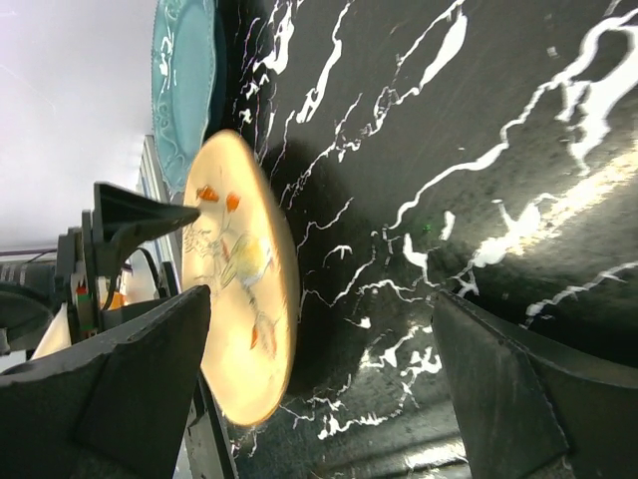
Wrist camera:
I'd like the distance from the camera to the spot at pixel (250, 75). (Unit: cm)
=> About 27.8 centimetres.
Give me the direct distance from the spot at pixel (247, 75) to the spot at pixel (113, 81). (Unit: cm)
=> About 30.8 centimetres.
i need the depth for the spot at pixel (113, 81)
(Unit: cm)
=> About 48.9 centimetres.
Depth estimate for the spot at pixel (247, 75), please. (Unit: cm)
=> About 28.1 centimetres.
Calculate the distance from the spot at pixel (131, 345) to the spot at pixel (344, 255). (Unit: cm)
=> About 12.6 centimetres.
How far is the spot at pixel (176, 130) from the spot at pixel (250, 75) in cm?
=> About 16.7 centimetres.
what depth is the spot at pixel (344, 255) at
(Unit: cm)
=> About 20.1 centimetres.
